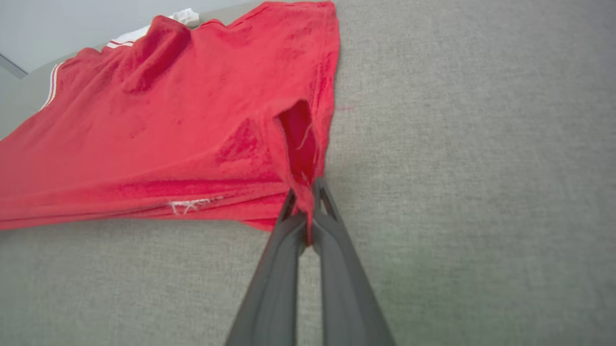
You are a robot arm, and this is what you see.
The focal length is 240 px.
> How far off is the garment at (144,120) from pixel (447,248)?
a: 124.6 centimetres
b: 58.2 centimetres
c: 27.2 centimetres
c
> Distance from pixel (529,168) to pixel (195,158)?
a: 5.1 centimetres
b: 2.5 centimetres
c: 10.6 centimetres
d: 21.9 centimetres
d
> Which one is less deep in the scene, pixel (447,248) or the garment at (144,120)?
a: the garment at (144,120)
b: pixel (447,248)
b
